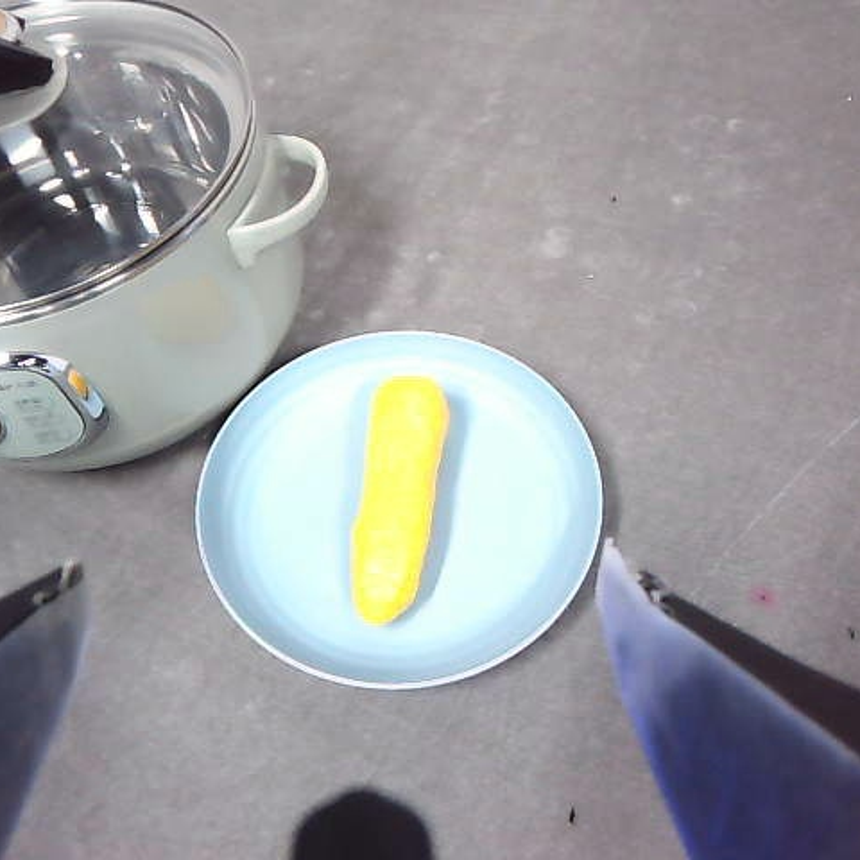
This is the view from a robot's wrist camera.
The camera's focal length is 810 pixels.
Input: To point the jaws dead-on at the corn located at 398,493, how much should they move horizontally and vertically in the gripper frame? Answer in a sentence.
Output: The alignment correction needed for the corn located at 398,493 in the gripper's frame is 24 mm right and 95 mm down.
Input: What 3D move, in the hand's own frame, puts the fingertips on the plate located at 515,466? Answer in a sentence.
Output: Move the gripper 86 mm right, 97 mm down and 265 mm forward.
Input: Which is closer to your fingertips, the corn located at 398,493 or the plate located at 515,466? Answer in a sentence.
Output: Closest is the corn.
